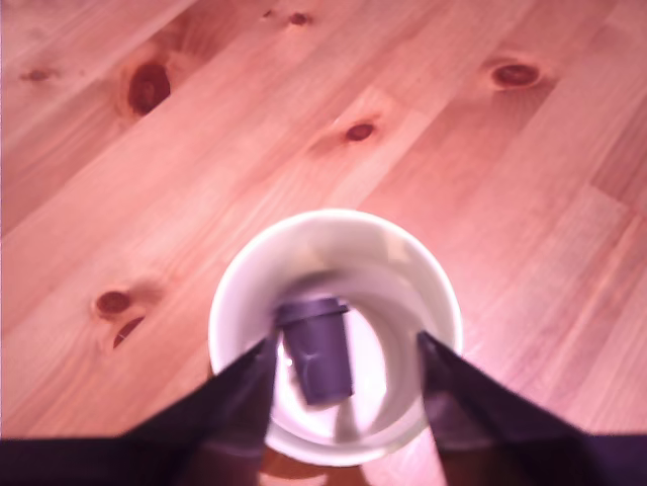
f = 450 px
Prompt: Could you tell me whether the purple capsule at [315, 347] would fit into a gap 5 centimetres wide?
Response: Yes

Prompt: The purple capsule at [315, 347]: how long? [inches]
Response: 1.8 inches

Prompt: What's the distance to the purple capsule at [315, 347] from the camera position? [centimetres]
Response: 20.2 centimetres

